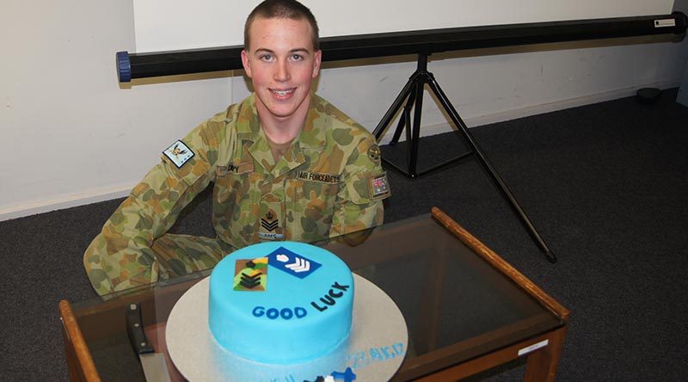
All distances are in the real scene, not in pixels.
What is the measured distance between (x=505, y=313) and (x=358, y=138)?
56 centimetres

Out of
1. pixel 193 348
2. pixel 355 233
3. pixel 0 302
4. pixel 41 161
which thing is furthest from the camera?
pixel 41 161

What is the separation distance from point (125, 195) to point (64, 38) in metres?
0.60

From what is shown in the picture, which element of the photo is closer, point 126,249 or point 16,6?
point 126,249

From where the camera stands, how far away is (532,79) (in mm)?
3383

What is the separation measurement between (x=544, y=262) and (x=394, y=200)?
581 mm

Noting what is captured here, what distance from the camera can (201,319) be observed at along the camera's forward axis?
3.91 ft

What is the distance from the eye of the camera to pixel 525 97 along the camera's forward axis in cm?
342

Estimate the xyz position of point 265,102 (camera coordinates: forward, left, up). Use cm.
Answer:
(158, 17, 19)

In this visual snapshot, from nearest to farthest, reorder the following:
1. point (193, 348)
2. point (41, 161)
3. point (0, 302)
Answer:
point (193, 348) < point (0, 302) < point (41, 161)

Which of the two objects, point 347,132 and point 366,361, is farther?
point 347,132

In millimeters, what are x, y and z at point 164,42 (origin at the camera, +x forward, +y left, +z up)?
(1916, 469, 388)

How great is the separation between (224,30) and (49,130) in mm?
751

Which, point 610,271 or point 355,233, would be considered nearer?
point 355,233

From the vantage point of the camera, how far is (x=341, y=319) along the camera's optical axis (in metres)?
1.11

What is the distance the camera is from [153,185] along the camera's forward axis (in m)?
1.58

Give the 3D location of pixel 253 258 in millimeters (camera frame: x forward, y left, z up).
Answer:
(1202, 149, -111)

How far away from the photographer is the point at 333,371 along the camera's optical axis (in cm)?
109

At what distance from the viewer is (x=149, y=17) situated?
1879 mm

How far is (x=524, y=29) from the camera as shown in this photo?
2314mm

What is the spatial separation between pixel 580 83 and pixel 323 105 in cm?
219

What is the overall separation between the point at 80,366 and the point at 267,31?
77cm

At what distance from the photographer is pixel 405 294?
1.35 m
